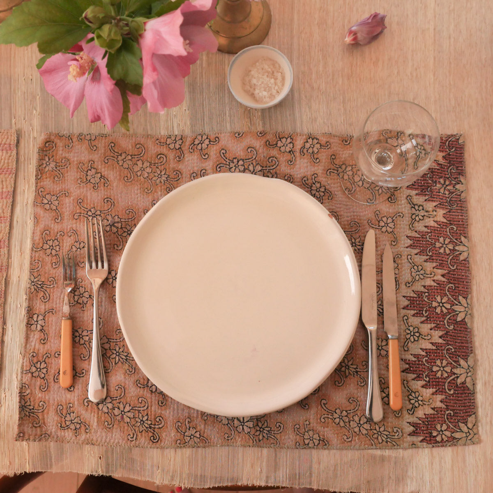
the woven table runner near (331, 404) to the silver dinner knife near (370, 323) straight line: 10 cm.
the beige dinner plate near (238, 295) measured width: 26 cm.
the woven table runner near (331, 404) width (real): 34 cm.
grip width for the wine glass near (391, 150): 9 cm.
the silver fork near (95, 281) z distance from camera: 64 cm.
